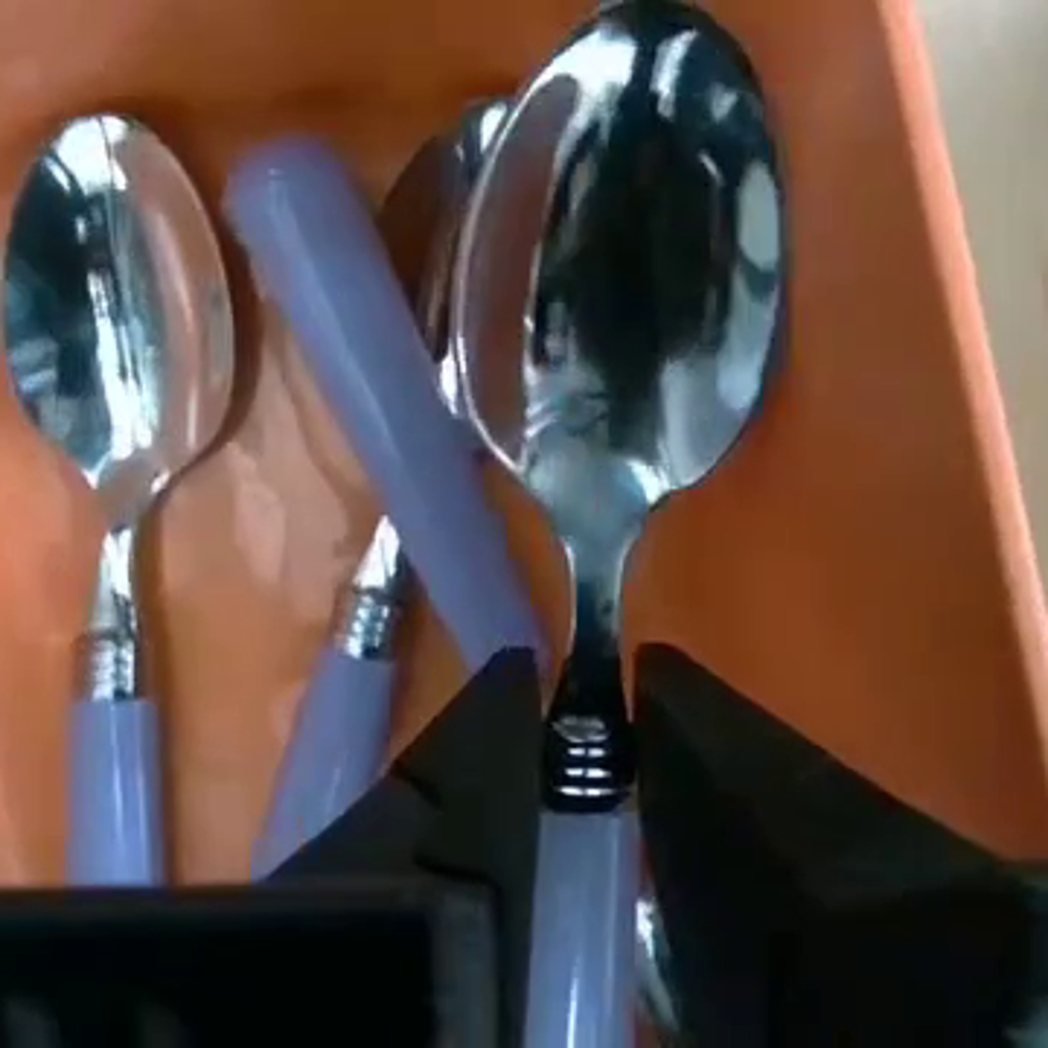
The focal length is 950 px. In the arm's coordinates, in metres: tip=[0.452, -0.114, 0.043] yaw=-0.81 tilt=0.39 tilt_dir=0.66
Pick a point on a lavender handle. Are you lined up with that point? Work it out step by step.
Lavender handle: at (583, 927)
Where the gripper would land: (593, 687)
Offset right in the image ≈ -0.001 m
Offset up in the image ≈ -0.028 m
Image right, in the arm's axes = (cos(yaw), sin(yaw)) = (cos(-0.81), sin(-0.81)) = (0.689, -0.724)
Image up, in the arm's axes = (-sin(yaw), cos(yaw)) = (0.724, 0.689)
Move = offset right × image right + offset up × image up = -0.001 × (0.689, -0.724) + (-0.028) × (0.724, 0.689) = (-0.021, -0.019) m
Goal = tip + move = (0.452, -0.114) + (-0.021, -0.019) = (0.431, -0.133) m
Length of the move = √((-0.021)² + (-0.019)²) = 0.028 m
Lined up (within 0.02 m)? 0.028 ≥ 0.02, so no
